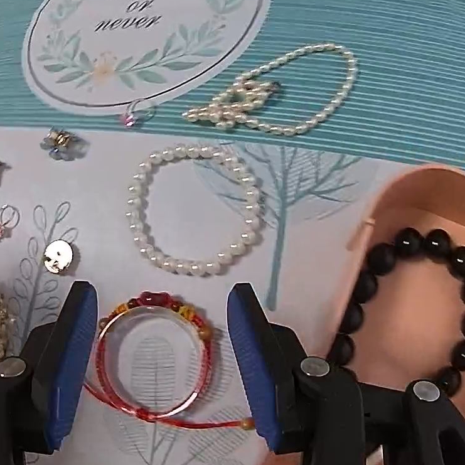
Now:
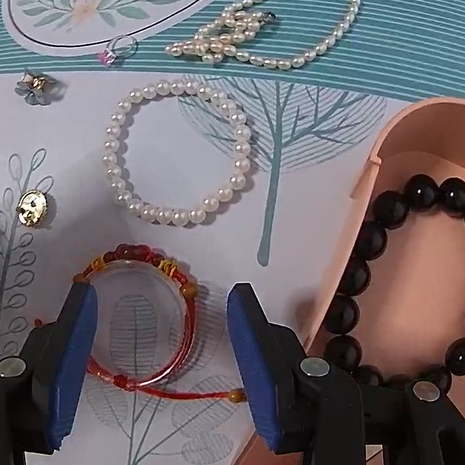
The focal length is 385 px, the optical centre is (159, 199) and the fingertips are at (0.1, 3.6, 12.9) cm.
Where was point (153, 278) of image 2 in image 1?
[173, 321]
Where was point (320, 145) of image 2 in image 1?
[320, 204]
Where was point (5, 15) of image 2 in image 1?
[26, 69]
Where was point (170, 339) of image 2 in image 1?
[188, 376]
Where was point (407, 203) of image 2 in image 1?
[396, 252]
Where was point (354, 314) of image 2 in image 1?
[351, 349]
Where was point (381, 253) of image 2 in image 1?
[373, 297]
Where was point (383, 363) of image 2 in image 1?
[378, 384]
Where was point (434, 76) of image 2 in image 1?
[421, 137]
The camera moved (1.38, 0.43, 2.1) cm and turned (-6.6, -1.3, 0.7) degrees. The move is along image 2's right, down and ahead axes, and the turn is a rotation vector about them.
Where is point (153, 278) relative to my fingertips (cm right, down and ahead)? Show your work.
Match in image 1: (173, 321)
Lens distortion: small
Without the rotation = (173, 321) rotated by (6.6, 1.3, -0.7) degrees = (182, 274)
Parallax in x = 182 - 153 = 29 px
Pixels from centre = 182 - 159 = 23 px
Depth = (focal length * move right - pixels from centre * move ahead) / parallax = (385 * 1.38 - 23 * 2.1) / 29 = (531.3 - 48.3) / 29 = 483 / 29 = 16.7 cm
Right of the camera = (x - centre x) * depth / focal length = (153 - 159) * 16.7 / 385 = -0.3 cm
Down from the camera = (y - centre y) * depth / focal length = (278 - 199) * 16.7 / 385 = 3.4 cm
From the fingertips = (right, down, depth) - fingertips = (-0.3, 3.4, 16.7) - (0.1, 3.6, 12.9) = (-0.4, -0.2, 3.8) cm
Is that point where the fingertips would close? no
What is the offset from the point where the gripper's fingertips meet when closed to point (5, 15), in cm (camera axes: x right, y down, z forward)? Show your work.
Match in image 1: (26, 69)
Lens distortion: too large to triangulate
Estimated depth ~ 24.7 cm
Right of the camera ~ -11.5 cm
Down from the camera ~ -13.8 cm
From the fingertips = (right, down, depth) - fingertips = (-11.5, -13.8, 24.7) - (0.1, 3.6, 12.9) = (-11.6, -17.4, 11.8) cm
Is that point where the fingertips would close? no
